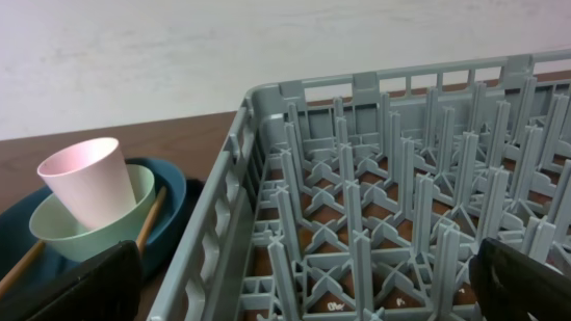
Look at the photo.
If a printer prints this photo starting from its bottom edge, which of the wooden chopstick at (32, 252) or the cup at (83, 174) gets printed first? the wooden chopstick
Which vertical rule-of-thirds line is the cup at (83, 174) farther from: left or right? right
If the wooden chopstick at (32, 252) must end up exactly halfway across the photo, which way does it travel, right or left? right
